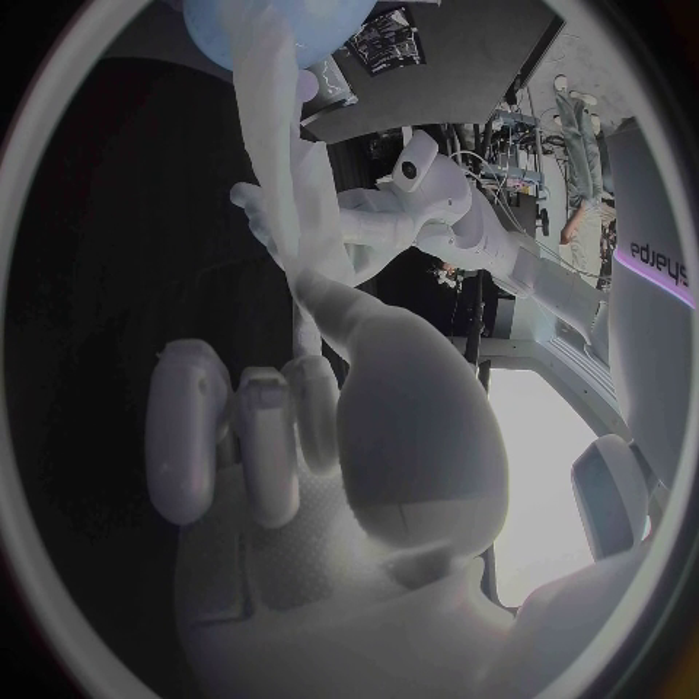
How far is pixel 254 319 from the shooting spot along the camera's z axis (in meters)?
0.73

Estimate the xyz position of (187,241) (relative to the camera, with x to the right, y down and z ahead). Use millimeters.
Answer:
(-472, -261, 440)

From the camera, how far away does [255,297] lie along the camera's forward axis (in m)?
0.73

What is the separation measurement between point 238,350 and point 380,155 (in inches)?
117.70

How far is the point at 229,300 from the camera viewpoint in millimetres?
615

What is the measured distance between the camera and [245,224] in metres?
0.65

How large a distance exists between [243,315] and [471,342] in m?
0.81

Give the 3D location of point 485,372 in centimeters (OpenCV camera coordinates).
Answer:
(39.2, 5.0, 46.0)

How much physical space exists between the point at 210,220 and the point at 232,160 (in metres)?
0.23

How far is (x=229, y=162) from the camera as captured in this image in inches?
20.61

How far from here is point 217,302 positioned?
57.0 cm

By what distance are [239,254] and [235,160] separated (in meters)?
0.31

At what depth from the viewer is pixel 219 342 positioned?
0.58 metres

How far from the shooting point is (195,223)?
0.46 m

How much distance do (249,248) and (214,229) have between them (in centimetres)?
16.9

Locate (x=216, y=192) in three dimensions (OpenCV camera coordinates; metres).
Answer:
(-0.441, -0.432, 0.505)

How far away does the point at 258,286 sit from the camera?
745mm
